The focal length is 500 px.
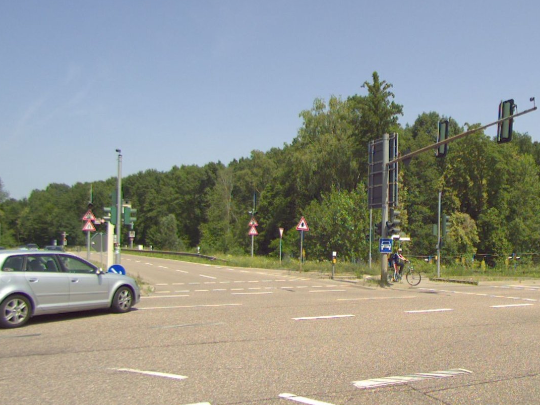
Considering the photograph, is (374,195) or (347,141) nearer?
(374,195)

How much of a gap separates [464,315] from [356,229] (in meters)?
32.6

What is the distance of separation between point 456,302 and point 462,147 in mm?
55281

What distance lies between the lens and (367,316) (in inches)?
409

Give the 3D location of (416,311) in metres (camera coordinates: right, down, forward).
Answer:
(3.40, 2.43, 11.07)

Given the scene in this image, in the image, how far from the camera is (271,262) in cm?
3799

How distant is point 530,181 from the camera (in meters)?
61.8

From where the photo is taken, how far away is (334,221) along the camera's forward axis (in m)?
44.8

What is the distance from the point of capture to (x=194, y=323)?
31.7ft

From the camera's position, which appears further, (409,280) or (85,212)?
(85,212)

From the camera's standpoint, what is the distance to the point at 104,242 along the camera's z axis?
2423 cm

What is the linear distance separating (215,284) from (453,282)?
10.6 m

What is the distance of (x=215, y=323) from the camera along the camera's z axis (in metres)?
9.52

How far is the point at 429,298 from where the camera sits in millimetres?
14274

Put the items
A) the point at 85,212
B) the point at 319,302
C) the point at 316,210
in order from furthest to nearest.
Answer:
the point at 316,210 → the point at 85,212 → the point at 319,302

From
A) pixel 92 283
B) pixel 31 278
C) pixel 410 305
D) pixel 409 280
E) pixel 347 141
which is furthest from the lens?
pixel 347 141

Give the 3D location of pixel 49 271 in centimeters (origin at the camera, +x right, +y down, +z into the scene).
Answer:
(-430, 135, 1066)

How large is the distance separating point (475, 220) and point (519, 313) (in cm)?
5343

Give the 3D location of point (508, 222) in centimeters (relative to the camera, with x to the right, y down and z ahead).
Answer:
(3270, 248, 6402)

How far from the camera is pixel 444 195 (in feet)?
248

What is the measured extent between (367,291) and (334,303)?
4470 mm

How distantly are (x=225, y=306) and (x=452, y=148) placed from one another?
59.4 meters

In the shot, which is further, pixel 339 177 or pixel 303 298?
pixel 339 177
